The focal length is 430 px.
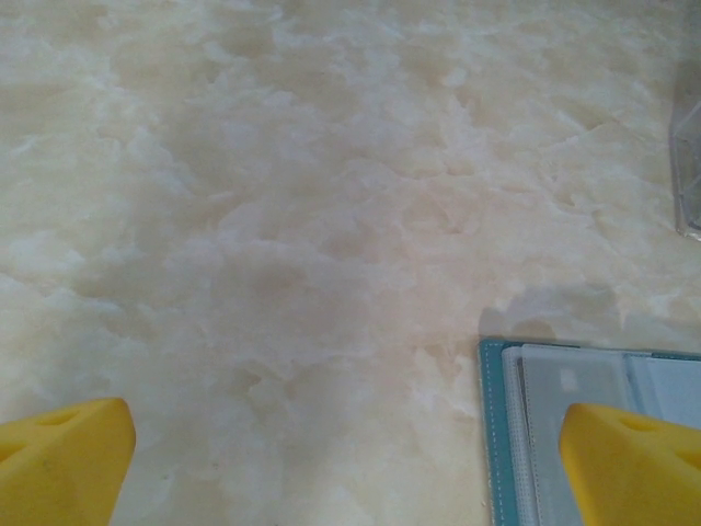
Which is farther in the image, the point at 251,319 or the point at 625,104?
the point at 625,104

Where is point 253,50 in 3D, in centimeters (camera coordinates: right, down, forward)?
(-6.4, -15.5, 30.8)

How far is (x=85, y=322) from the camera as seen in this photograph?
0.210 metres

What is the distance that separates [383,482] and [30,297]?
0.194m

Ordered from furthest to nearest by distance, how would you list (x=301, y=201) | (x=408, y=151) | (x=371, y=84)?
(x=371, y=84), (x=408, y=151), (x=301, y=201)

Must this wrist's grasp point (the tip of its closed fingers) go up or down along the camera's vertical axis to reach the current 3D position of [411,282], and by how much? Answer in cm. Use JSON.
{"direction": "up", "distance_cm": 2.6}

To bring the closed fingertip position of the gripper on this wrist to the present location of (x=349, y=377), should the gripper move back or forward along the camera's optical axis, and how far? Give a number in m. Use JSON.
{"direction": "forward", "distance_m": 0.121}

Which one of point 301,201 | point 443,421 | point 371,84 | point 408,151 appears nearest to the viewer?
point 443,421

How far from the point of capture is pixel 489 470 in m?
0.202

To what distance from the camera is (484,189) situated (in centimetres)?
27.8

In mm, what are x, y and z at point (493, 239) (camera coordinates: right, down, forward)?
(91, -17, 262)

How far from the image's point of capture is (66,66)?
28.0cm

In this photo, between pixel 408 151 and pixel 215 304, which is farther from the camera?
pixel 408 151

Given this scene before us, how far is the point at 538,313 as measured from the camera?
0.244 m

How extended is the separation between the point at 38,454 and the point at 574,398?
0.221 metres

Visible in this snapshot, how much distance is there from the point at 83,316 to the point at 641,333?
11.93 inches

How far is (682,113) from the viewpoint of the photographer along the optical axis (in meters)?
0.337

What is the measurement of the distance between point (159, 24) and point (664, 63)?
41.0 centimetres

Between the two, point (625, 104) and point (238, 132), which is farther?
point (625, 104)

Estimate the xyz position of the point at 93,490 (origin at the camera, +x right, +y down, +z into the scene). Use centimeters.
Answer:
(-4.8, 4.3, 8.1)

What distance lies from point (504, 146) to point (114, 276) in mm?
258

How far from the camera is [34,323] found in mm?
207

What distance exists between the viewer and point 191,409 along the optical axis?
19.9cm

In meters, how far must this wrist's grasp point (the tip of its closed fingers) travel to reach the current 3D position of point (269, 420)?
0.119

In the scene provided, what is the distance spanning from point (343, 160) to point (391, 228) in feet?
0.184

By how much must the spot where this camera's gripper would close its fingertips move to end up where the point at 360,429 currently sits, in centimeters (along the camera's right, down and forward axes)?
(0.8, 4.3, 11.1)

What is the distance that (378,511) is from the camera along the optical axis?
7.49 inches
